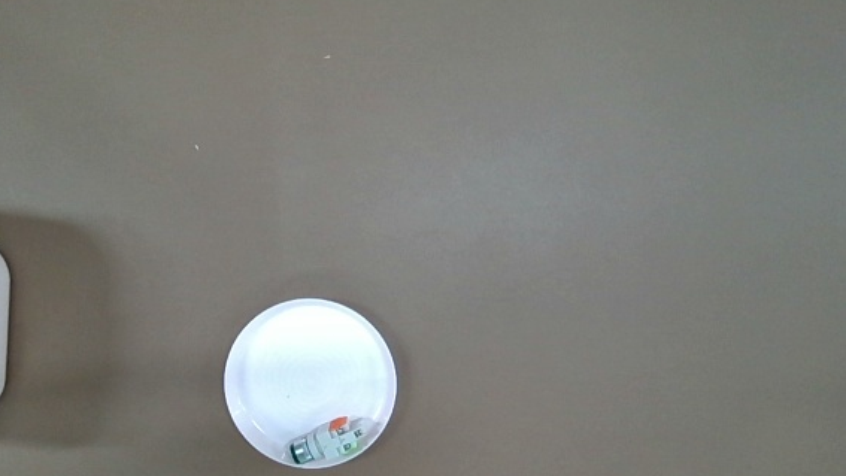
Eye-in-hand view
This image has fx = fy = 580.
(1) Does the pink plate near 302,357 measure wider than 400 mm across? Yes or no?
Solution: no
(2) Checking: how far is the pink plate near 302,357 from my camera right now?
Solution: around 628 mm
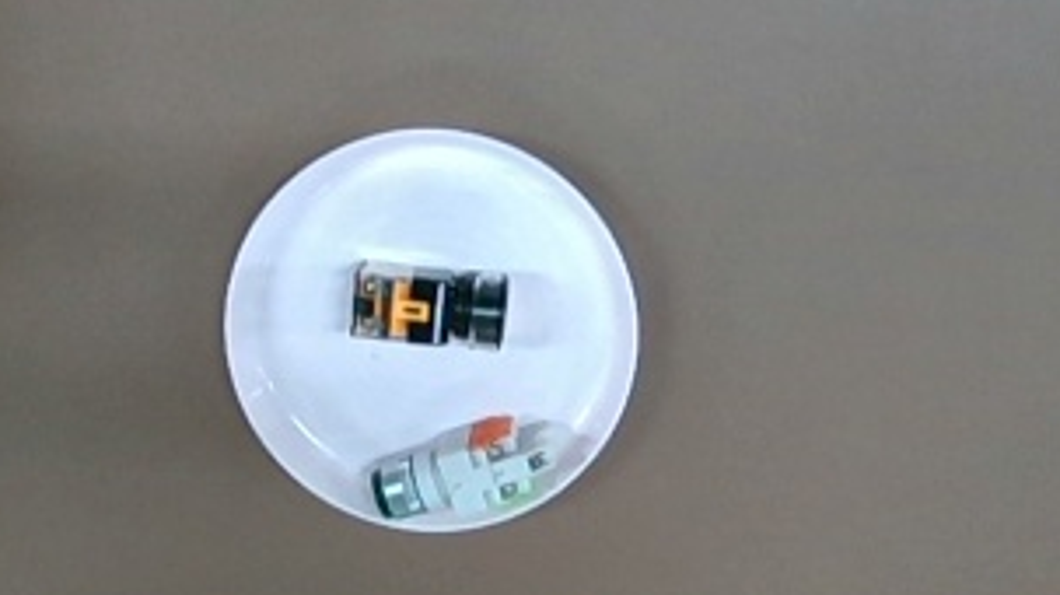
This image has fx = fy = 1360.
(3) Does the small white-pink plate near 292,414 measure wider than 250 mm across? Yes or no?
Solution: no
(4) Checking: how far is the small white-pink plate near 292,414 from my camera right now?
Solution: around 625 mm
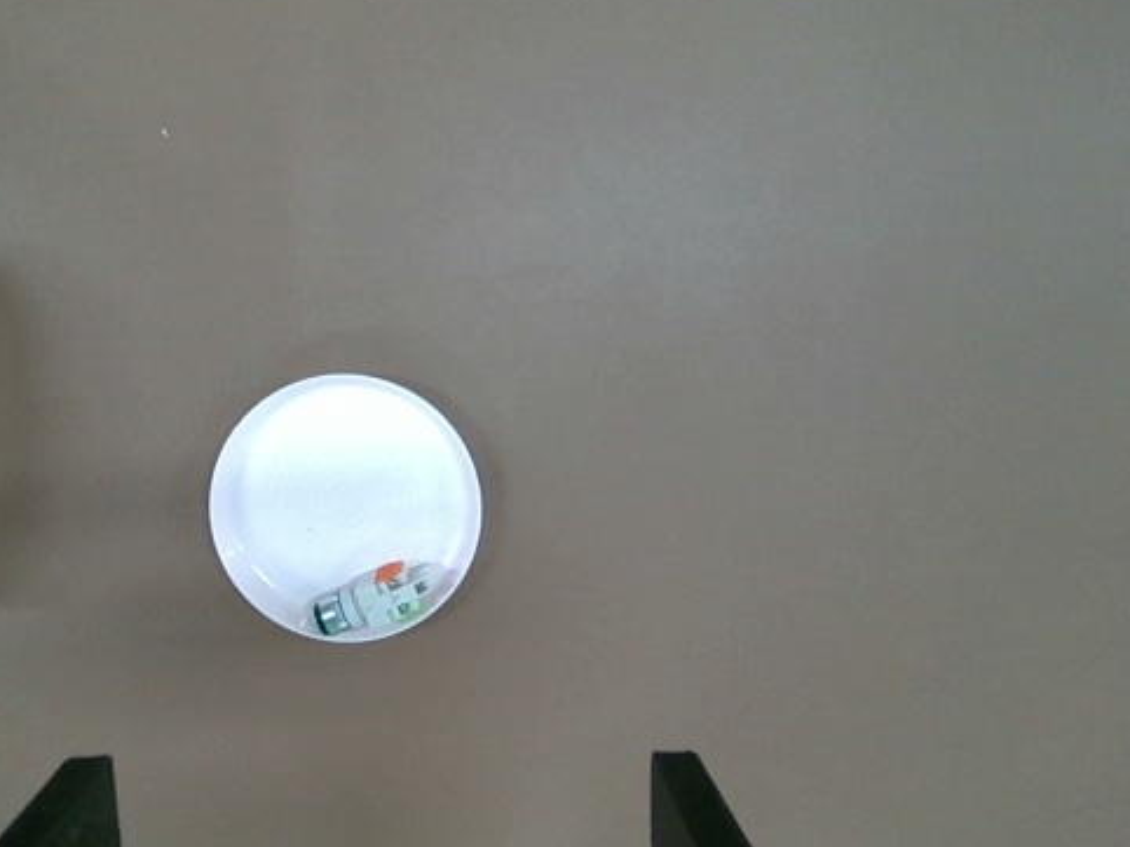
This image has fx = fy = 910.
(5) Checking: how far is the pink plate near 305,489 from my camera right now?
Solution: around 628 mm
